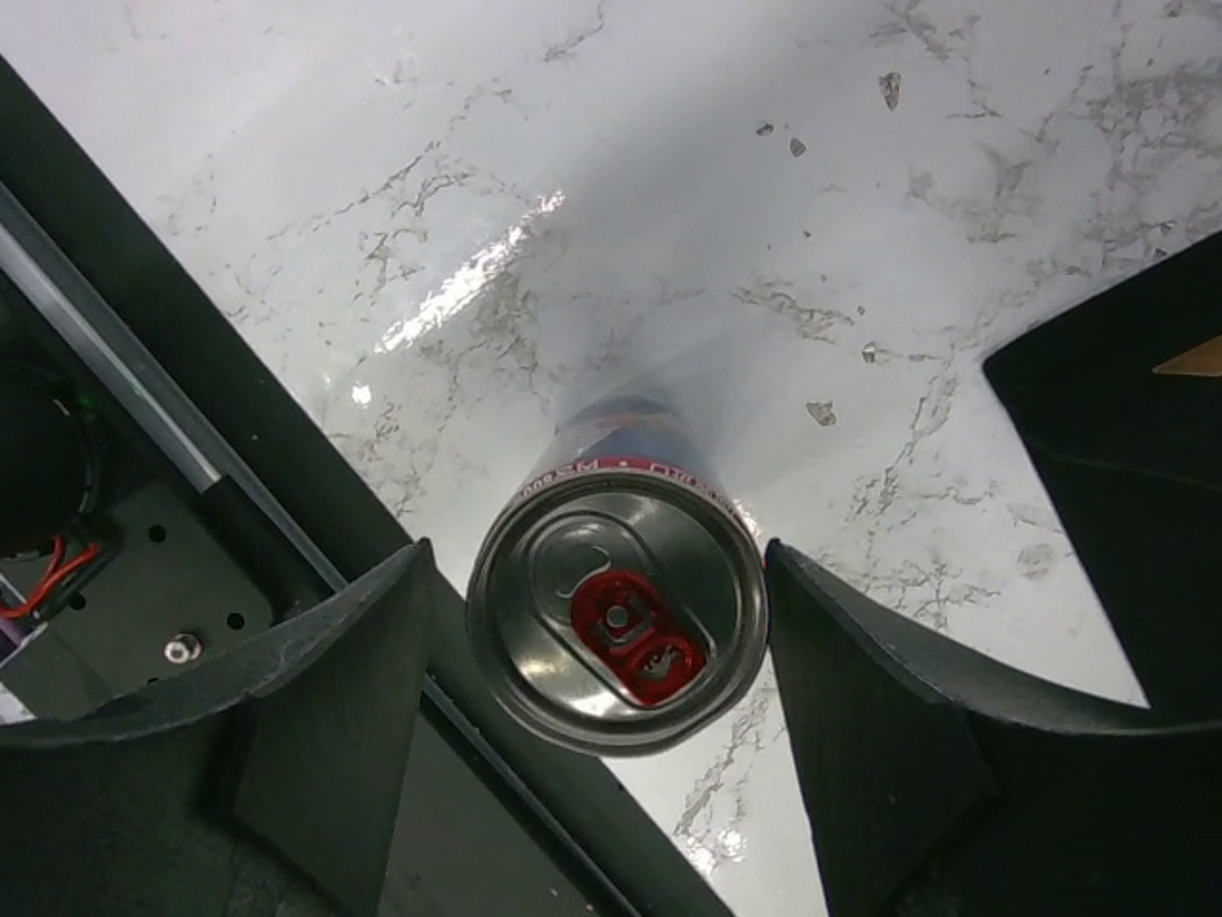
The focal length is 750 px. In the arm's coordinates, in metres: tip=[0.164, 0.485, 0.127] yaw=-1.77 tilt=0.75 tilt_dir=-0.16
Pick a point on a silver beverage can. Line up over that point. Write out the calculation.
Silver beverage can: at (615, 616)
Where the gripper would land: (597, 564)
Error right in the picture ≈ 0.004 m
Error up in the picture ≈ -0.004 m
Picture right, in the arm's axes = (cos(yaw), sin(yaw)) = (cos(-1.77), sin(-1.77)) = (-0.198, -0.980)
Picture up, in the arm's axes = (-sin(yaw), cos(yaw)) = (0.980, -0.198)
Move = error right · picture right + error up · picture up = 0.004 · (-0.198, -0.980) + (-0.004) · (0.980, -0.198) = (-0.005, -0.003) m
New position = tip + move = (0.164, 0.485) + (-0.005, -0.003) = (0.159, 0.482) m
Distance to move = √((-0.005)² + (-0.003)²) = 0.006 m
Lined up before moving (within 0.02 m)? 0.006 < 0.02, so yes
